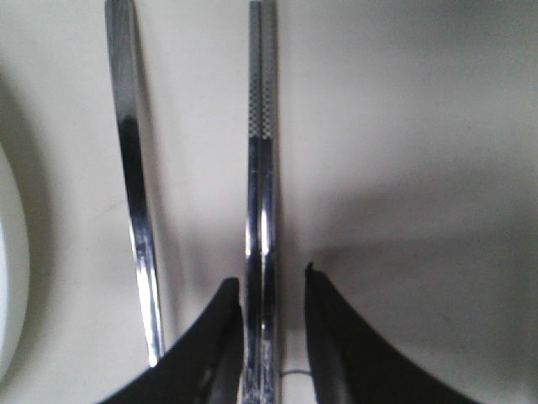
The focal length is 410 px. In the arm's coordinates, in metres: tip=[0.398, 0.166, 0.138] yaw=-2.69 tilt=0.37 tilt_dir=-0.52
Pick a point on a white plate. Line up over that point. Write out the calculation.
White plate: pixel (13, 237)
Where the gripper would land: (288, 287)
Error right in the image ≈ -0.087 m
Error up in the image ≈ 0.018 m
Image right, in the arm's axes = (cos(yaw), sin(yaw)) = (cos(-2.69), sin(-2.69)) = (-0.900, -0.436)
Image up, in the arm's axes = (-sin(yaw), cos(yaw)) = (0.436, -0.900)
Move = error right × image right + error up × image up = -0.087 × (-0.900, -0.436) + 0.018 × (0.436, -0.900) = (0.086, 0.022) m
Target = tip + move = (0.398, 0.166) + (0.086, 0.022) = (0.484, 0.188) m
Distance to move = √(0.086² + 0.022²) = 0.089 m
Lined up already (within 0.02 m)? 0.089 ≥ 0.02, so no
